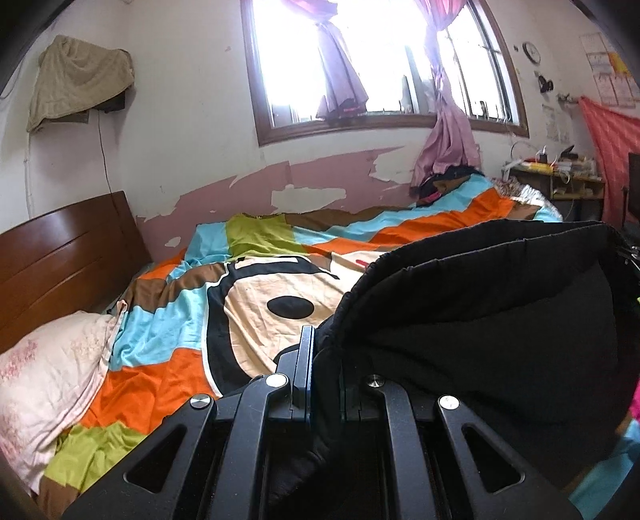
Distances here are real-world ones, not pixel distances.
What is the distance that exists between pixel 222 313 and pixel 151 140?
1167 mm

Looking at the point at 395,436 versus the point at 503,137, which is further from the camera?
the point at 503,137

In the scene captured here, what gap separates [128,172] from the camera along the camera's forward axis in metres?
1.008

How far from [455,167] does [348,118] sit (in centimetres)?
60.7

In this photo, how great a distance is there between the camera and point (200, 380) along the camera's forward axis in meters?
0.401

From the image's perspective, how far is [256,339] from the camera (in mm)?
466

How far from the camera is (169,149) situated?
1007 mm

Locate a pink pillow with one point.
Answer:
(43, 383)

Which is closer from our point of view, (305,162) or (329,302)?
(329,302)

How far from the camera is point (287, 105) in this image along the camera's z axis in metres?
1.029

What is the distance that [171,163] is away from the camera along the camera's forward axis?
3.398 feet

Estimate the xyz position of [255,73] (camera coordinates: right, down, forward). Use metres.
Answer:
(-0.333, -0.987, 0.907)

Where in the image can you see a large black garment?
(480,315)

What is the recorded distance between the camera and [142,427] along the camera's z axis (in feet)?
0.927

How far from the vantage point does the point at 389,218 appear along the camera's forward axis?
3.082ft

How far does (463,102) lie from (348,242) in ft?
4.109

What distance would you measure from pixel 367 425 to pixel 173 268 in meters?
0.859

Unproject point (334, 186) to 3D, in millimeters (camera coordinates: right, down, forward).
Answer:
(62, -410, 1168)
